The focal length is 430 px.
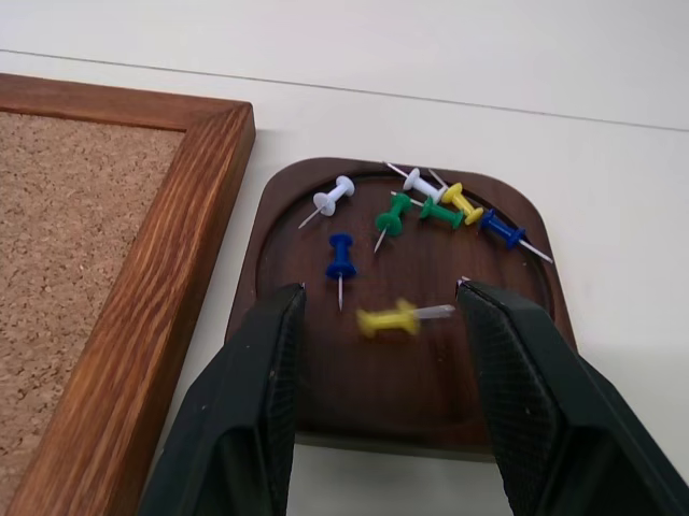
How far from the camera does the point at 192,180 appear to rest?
0.441 ft

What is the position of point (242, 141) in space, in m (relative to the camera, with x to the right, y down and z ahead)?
(-0.034, -0.043, 0.152)

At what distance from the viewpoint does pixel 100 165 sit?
13.9 centimetres

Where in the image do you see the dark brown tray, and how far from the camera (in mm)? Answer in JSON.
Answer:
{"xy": [401, 414], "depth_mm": 101}

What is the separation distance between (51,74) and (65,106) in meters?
0.052

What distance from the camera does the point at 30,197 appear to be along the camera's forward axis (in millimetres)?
128

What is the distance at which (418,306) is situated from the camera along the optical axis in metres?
0.121

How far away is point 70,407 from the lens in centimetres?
9.3

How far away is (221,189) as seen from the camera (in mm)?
134

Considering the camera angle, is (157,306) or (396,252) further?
(396,252)

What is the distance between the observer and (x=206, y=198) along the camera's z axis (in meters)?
0.130

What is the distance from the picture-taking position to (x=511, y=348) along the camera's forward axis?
72 mm

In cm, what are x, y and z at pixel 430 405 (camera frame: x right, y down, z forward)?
(2.2, 3.6, 10.3)

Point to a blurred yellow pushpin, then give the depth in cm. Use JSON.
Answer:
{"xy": [389, 319], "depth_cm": 11.6}

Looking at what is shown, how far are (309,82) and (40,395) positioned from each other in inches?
6.39

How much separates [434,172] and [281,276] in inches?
2.67

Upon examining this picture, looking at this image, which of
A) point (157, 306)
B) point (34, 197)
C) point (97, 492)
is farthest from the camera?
point (34, 197)

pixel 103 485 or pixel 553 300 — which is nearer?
pixel 103 485
